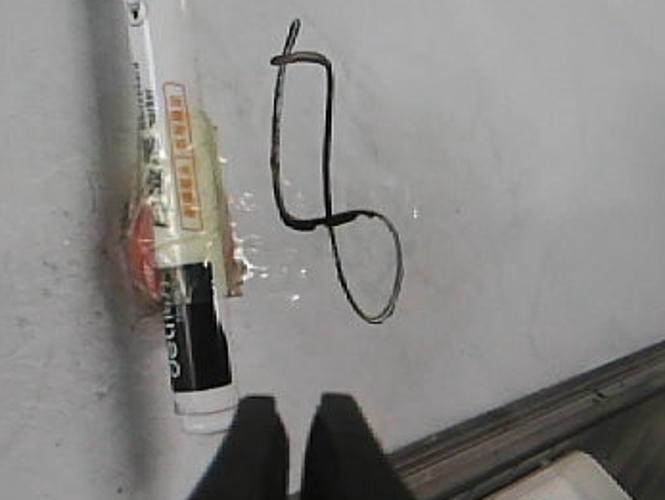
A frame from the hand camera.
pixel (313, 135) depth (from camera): 27.5 cm
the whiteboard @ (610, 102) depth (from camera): 40.6 cm
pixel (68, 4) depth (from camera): 21.6 cm
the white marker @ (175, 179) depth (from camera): 21.0 cm
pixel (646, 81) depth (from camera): 43.3 cm
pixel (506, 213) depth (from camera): 34.6 cm
